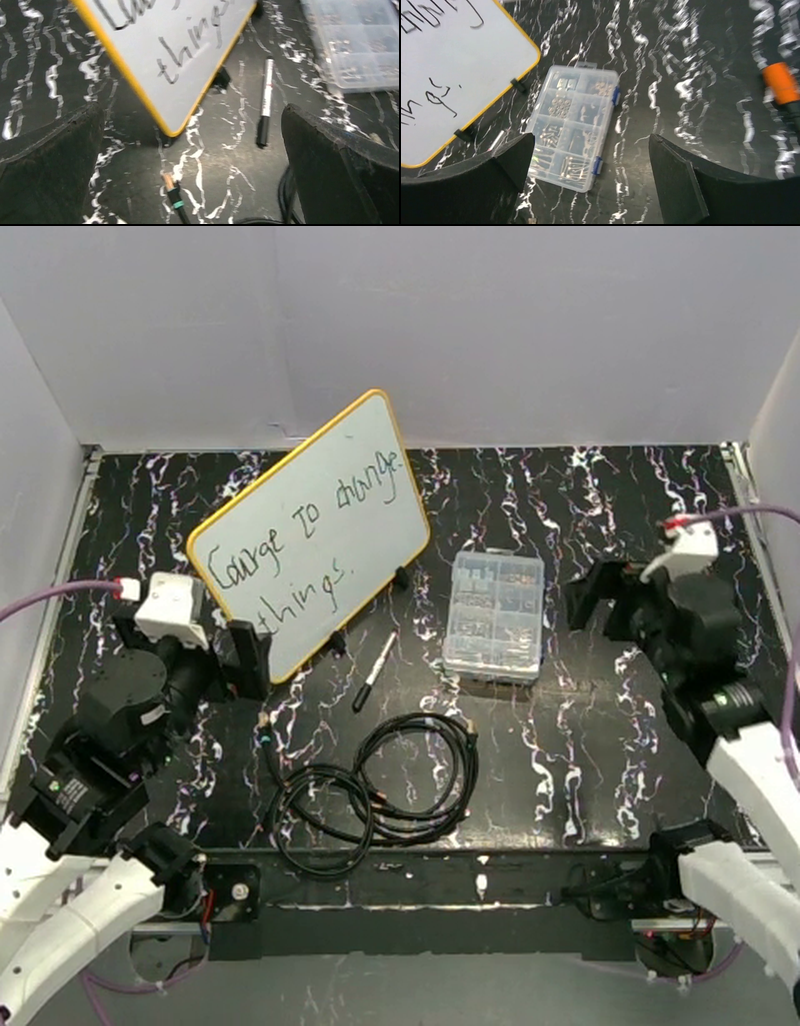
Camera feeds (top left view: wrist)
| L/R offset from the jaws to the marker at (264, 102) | 10 centimeters right |
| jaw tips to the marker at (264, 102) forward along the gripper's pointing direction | 16 centimeters |
